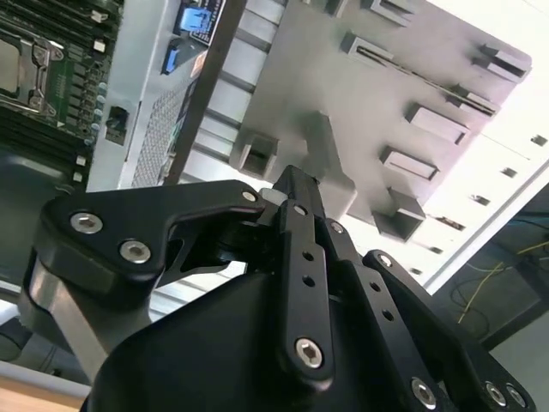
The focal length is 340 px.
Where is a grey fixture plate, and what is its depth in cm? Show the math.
Position in the image: (310, 76)
Endpoints: (268, 58), (470, 142)
Span in pixels = sqrt((470 - 268)^2 + (142 - 58)^2) = 219 px
Real span ≈ 21.1 cm
Distance from the camera = focal length * real span / span in pixels = 340 * 21.1 / 219 = 32.8 cm
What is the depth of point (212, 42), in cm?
28.6
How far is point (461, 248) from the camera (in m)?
0.413
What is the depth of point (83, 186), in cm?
35.5
